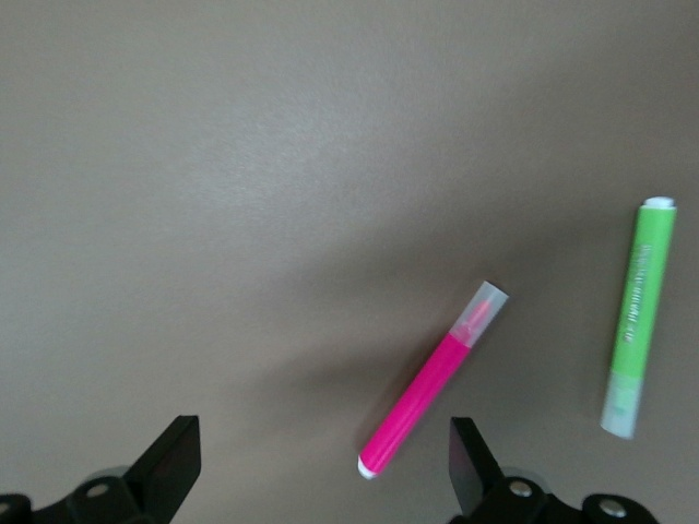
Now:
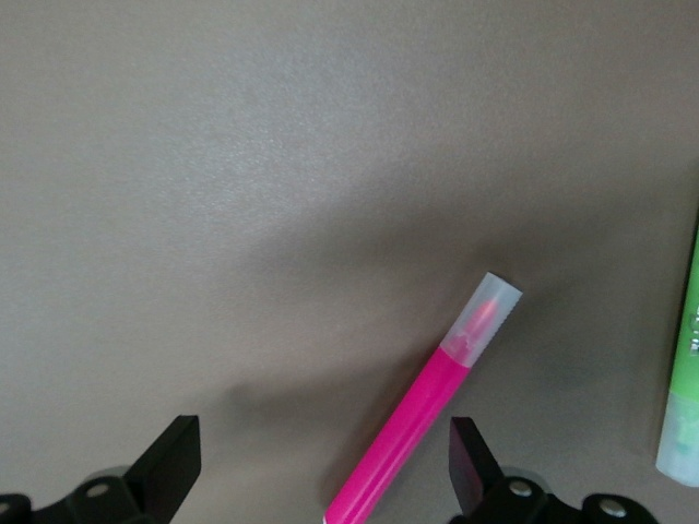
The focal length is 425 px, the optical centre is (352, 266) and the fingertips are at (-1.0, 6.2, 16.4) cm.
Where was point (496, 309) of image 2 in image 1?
[490, 307]
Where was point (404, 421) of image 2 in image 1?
[422, 384]
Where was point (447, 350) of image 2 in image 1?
[454, 335]
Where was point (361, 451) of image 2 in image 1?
[391, 405]
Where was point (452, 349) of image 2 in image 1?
[458, 334]
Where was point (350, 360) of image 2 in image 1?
[383, 341]
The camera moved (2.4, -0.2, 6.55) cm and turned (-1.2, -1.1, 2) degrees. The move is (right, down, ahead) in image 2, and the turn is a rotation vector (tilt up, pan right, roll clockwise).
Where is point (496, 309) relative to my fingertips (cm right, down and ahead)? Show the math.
In image 1: (490, 307)
Lens distortion: small
With the camera's turn undone = (490, 307) rotated by (1.2, 1.1, -2) degrees = (500, 293)
Parallax in y = 293 − 309 = -16 px
Pixels from centre = 293 − 266 = 27 px
Depth = (focal length × move down − pixels from centre × move ahead) ÷ parallax = (425 × (-0.2) − 27 × 6.55) ÷ (-16) = (-85 − 176.85) ÷ (-16) = -261.85 ÷ (-16) = 16.4 cm
Right of the camera = (x − centre x) × depth ÷ focal length = (496 − 352) × 16.4 ÷ 425 = 5.6 cm
Down from the camera = (y − centre y) × depth ÷ focal length = (309 − 266) × 16.4 ÷ 425 = 1.7 cm
From the fingertips = (right, down, depth) − fingertips = (5.6, 1.7, 16.4) − (-1.0, 6.2, 16.4) = (6.6, -4.5, 0.0) cm
Would closing now pinch that exact spot? no
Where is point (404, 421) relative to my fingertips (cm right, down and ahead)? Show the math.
In image 1: (422, 384)
Lens distortion: small
With the camera's turn undone = (422, 384) rotated by (1.2, 1.1, -2) degrees = (434, 372)
Parallax in y = 372 − 421 = -49 px
Pixels from centre = 372 − 266 = 106 px
Depth = (focal length × move down − pixels from centre × move ahead) ÷ parallax = (425 × (-0.2) − 106 × 6.55) ÷ (-49) = (-85 − 694.3) ÷ (-49) = -779.3 ÷ (-49) = 15.9 cm
Right of the camera = (x − centre x) × depth ÷ focal length = (404 − 352) × 15.9 ÷ 425 = 1.9 cm
Down from the camera = (y − centre y) × depth ÷ focal length = (421 − 266) × 15.9 ÷ 425 = 5.8 cm
From the fingertips = (right, down, depth) − fingertips = (1.9, 5.8, 15.9) − (-1.0, 6.2, 16.4) = (2.9, -0.4, -0.5) cm
Would closing now pinch that exact spot? maybe
